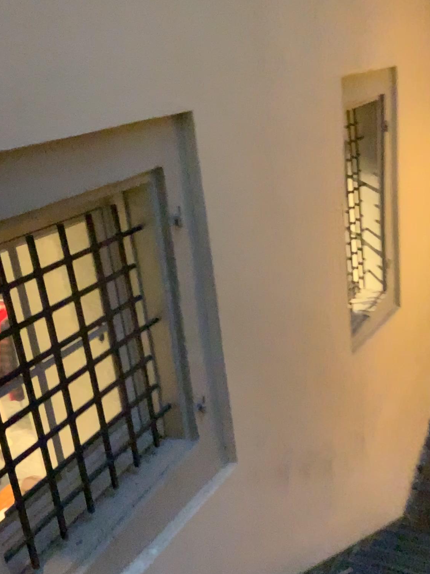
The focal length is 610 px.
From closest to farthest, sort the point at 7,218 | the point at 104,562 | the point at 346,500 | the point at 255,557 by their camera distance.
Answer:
the point at 7,218
the point at 104,562
the point at 255,557
the point at 346,500

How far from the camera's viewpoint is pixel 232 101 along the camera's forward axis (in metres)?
2.20

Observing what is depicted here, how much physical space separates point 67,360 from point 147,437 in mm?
393

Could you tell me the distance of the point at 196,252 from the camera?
2.10 metres

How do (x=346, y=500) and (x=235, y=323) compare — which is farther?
(x=346, y=500)

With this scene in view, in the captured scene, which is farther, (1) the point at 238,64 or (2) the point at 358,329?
(2) the point at 358,329

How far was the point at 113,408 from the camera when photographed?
214 centimetres

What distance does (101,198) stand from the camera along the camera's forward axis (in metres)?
1.84

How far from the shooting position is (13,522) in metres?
1.70

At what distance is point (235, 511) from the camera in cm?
244

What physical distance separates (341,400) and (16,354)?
2.43 meters

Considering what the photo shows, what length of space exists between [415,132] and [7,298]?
3.83 meters

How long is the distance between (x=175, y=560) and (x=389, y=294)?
2952mm

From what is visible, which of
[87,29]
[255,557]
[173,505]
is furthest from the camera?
[255,557]

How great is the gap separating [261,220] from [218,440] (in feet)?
2.90

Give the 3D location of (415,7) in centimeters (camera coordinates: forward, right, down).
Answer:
(437, 146, -204)

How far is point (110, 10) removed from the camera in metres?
1.57

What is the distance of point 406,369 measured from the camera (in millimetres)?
5006

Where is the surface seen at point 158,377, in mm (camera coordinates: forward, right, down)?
(2121, -196, 315)

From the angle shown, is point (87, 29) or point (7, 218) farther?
point (87, 29)

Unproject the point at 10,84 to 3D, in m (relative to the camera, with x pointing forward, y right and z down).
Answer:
(1.30, -0.45, -0.44)

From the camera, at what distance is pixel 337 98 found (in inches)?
128

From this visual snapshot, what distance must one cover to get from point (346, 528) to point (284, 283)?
1.83 metres
